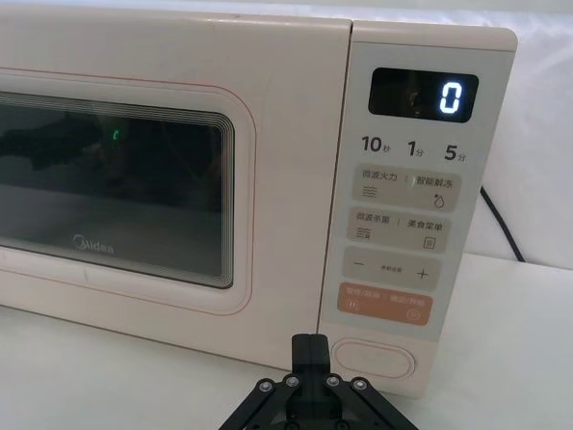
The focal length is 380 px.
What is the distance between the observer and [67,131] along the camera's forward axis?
25.0cm

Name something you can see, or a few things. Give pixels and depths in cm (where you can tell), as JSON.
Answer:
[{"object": "orange key", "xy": [387, 303], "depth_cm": 23.8}, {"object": "black power cable", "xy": [502, 224]}, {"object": "door", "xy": [128, 173], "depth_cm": 25.4}, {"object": "wide pill-shaped button", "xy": [373, 359], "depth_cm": 25.6}]

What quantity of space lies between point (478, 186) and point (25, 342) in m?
0.36

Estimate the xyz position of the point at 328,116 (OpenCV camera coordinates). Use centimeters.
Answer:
(2.3, -5.4, 20.6)

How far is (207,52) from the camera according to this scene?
0.21m

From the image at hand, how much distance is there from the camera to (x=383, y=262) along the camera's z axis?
229 millimetres

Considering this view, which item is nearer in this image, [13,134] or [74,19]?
[74,19]

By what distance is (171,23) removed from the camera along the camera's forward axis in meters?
0.20

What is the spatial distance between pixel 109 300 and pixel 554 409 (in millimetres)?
353

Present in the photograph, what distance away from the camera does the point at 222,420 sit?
258mm

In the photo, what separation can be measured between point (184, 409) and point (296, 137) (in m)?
0.20

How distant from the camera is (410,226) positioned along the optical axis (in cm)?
21.7

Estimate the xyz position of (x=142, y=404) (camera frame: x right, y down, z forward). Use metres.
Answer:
(-0.101, 0.133, 0.266)

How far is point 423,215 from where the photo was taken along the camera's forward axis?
0.698 ft

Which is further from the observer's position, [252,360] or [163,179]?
[252,360]

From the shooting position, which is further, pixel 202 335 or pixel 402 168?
pixel 202 335

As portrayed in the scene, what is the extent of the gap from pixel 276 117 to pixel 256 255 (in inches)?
3.58

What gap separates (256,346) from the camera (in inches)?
11.05
